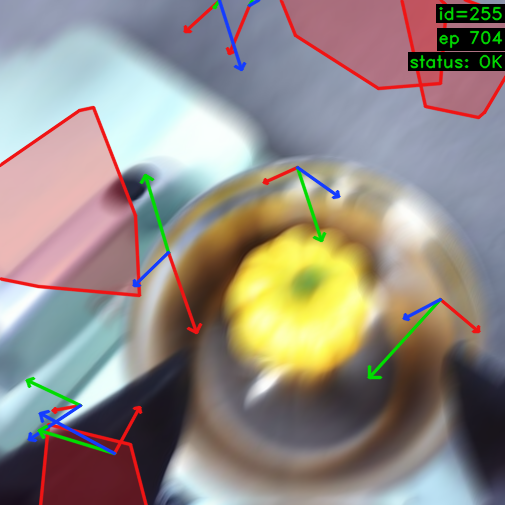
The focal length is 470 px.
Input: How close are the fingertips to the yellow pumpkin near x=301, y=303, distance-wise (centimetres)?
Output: roughly 12.1 cm
